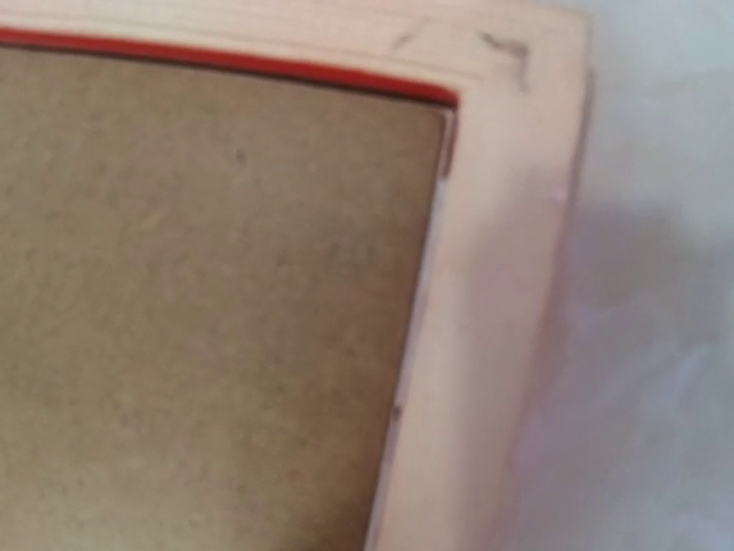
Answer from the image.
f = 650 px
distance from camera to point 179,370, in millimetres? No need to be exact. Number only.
96
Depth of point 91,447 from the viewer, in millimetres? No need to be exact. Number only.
97
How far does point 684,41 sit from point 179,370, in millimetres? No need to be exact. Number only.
97
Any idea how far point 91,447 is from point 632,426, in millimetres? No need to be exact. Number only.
87
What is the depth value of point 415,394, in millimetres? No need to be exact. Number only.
89
